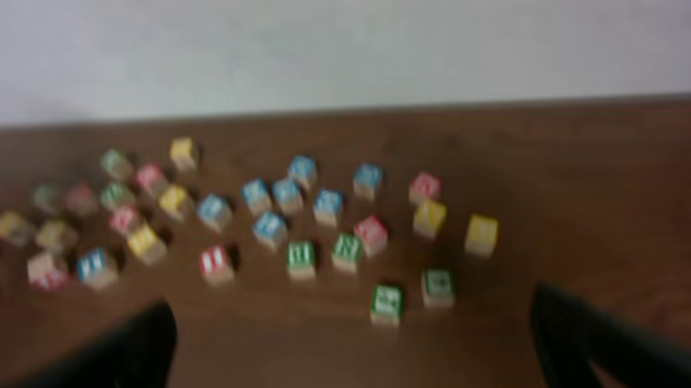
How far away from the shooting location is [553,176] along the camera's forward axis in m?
0.479

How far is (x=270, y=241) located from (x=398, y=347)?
19.4cm

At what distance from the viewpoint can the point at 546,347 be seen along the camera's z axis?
87 millimetres

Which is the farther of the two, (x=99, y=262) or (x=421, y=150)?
(x=421, y=150)

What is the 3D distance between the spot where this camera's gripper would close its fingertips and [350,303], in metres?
0.324

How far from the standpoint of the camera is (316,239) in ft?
1.503

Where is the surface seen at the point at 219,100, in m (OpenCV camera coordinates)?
(-0.211, -0.158, 0.603)

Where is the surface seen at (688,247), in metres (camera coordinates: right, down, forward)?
(0.401, 0.064, 0.402)

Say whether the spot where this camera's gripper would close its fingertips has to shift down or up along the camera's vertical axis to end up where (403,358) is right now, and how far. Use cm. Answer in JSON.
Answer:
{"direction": "down", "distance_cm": 14.0}

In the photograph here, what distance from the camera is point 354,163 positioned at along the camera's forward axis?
0.528m

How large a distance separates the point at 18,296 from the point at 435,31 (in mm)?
662

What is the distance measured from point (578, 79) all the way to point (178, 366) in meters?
0.674

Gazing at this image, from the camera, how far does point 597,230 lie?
0.426 metres

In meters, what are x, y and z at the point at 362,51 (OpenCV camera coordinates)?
(0.030, -0.208, 0.515)

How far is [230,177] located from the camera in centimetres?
53.8

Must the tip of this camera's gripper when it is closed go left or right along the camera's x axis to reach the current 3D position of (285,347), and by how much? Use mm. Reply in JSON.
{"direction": "left", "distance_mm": 62}

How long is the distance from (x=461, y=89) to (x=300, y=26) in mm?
270

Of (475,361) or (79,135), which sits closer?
(475,361)

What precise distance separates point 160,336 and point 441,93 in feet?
1.836

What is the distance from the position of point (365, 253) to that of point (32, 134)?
679 mm

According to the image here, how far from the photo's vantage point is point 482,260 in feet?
1.374

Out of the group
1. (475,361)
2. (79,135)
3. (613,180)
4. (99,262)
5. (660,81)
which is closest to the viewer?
(475,361)

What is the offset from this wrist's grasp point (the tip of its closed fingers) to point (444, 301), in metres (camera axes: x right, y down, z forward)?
(0.112, 0.084, 0.285)

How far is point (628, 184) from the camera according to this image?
458 millimetres

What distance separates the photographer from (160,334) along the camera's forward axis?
3.41 inches

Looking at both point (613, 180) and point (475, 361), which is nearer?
point (475, 361)

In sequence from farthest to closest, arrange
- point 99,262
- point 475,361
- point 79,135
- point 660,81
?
point 79,135
point 660,81
point 99,262
point 475,361
